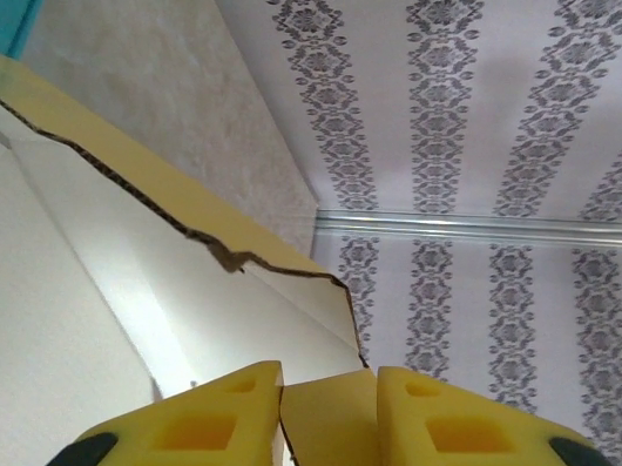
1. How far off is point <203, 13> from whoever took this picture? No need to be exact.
39 cm
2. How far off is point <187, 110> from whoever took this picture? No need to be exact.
38 cm
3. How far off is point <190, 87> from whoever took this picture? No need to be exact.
38 cm
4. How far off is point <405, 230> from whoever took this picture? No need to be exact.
84 cm
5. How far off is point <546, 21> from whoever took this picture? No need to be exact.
42 cm
